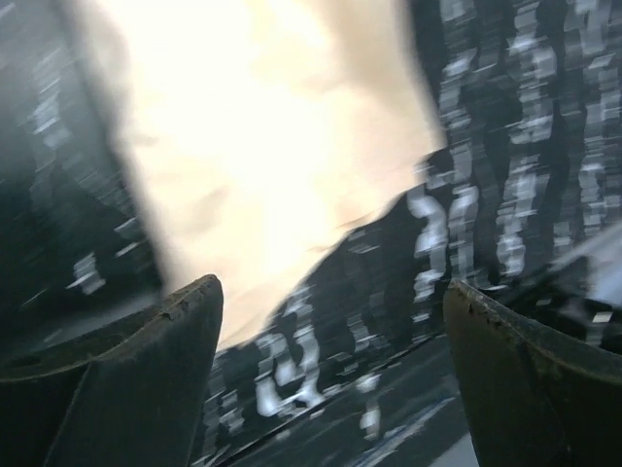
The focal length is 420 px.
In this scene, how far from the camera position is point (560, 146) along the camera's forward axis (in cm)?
39.3

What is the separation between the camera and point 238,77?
0.705 ft

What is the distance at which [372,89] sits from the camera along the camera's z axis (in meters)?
0.26

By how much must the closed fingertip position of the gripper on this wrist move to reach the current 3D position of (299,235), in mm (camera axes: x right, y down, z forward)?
(-13, -18, 93)

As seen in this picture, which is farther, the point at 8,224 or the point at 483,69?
the point at 483,69

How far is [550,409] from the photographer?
0.239 feet

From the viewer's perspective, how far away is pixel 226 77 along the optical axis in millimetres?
212

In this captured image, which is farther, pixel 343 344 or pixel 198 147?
pixel 343 344

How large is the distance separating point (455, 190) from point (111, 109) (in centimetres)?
23.9

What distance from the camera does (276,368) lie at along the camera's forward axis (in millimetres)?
257

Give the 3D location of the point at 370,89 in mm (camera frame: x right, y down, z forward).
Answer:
(37, -89, 258)

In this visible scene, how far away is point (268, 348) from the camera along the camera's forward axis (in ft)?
0.82

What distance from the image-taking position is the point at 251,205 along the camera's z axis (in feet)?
0.74

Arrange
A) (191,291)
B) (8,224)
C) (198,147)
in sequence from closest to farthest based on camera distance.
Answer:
(191,291)
(8,224)
(198,147)

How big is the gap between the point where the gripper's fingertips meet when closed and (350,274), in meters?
0.13

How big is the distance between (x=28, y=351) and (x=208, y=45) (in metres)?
0.16

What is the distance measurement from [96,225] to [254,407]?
0.14 m

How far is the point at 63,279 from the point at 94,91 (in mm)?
82

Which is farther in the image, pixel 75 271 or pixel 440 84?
pixel 440 84

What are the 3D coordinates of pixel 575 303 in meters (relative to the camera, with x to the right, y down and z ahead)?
(0.249, 0.065, 0.376)

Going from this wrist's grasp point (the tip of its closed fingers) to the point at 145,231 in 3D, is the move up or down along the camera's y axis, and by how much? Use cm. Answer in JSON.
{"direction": "up", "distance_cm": 2.0}

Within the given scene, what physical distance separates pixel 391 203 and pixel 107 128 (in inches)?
6.80

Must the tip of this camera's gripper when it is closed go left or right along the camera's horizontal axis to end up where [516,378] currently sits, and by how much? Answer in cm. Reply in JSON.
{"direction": "right", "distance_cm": 3.7}

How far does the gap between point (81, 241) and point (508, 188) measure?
1.061 feet

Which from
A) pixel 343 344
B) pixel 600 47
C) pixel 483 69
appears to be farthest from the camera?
pixel 600 47

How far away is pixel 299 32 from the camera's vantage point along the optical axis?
0.23 meters

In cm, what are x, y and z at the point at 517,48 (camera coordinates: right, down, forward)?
(16.9, -15.2, 33.3)
